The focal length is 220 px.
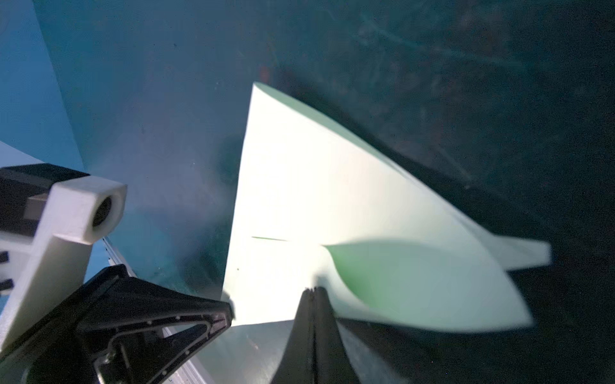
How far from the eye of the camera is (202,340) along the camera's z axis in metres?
0.146

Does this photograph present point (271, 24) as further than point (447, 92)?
Yes

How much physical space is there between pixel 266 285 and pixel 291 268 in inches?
1.11

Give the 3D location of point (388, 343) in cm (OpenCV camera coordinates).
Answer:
(2.9, 5.7, 7.8)

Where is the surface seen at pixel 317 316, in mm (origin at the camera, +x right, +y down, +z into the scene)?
(3, 46, 76)

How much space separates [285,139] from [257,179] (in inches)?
1.13

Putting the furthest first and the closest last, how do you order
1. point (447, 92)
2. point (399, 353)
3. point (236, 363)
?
point (236, 363), point (399, 353), point (447, 92)

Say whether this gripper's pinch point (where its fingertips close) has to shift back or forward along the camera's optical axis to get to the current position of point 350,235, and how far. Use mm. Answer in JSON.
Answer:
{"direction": "back", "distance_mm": 20}

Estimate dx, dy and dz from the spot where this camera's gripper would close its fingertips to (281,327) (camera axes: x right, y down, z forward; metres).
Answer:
(-0.015, 0.028, 0.027)

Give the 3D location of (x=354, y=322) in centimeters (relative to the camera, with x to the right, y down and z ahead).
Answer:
(1.8, 5.4, 8.6)

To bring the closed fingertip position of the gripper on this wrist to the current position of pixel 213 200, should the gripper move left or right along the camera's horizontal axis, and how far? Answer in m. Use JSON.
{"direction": "left", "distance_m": 0.059}

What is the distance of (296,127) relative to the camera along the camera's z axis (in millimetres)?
76

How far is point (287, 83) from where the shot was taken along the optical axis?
3.14 inches

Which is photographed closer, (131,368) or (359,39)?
(359,39)

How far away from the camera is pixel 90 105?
285 millimetres

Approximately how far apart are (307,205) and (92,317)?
0.441ft

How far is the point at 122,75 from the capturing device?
182 millimetres

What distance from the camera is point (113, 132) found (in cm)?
24.3

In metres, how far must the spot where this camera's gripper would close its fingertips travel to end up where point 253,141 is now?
0.070

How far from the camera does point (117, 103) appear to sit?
21.0cm

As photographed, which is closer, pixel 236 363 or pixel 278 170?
pixel 278 170

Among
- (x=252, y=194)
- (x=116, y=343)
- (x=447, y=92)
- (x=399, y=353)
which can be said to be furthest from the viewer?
(x=116, y=343)

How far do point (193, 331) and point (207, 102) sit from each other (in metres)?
0.141

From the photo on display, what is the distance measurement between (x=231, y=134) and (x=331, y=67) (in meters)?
0.062

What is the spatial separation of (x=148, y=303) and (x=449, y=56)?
0.598 ft

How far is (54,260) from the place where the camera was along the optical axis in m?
0.125

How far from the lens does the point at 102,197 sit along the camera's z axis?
0.121m
